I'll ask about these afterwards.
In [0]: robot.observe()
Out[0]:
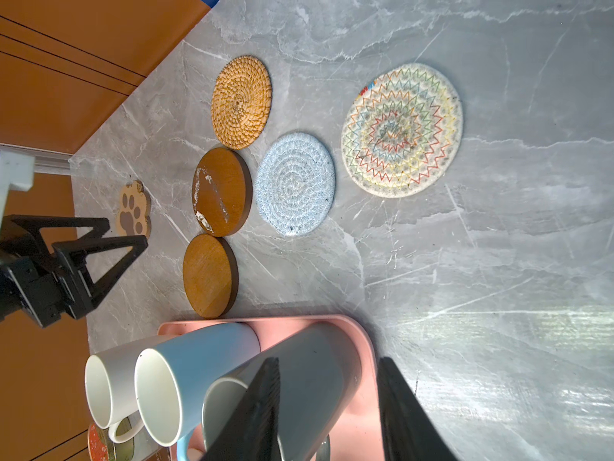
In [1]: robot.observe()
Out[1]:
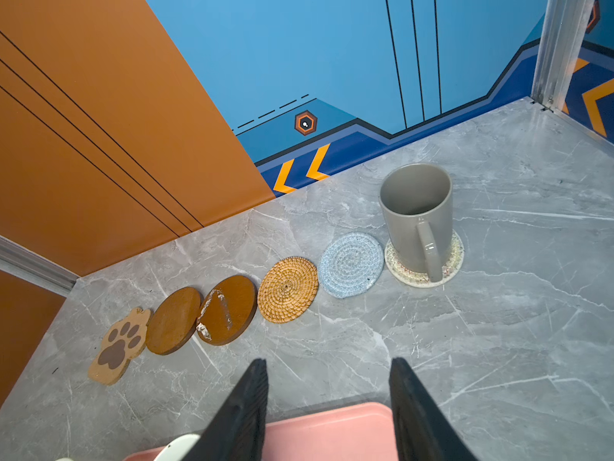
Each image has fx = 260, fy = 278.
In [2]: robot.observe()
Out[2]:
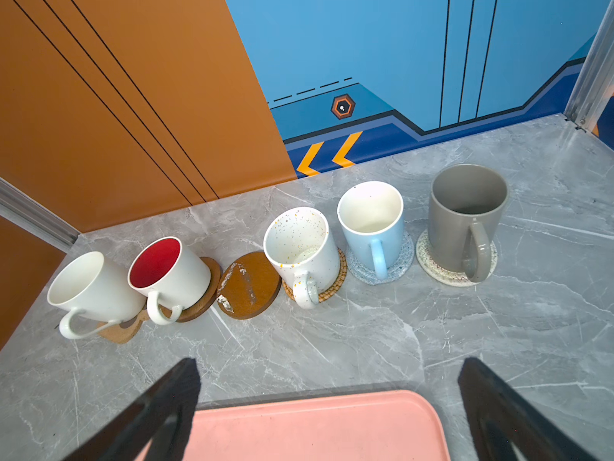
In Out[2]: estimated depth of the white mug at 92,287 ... 36.6 centimetres
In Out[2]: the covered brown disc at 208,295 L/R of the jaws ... left
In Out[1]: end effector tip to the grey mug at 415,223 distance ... 20.3 centimetres
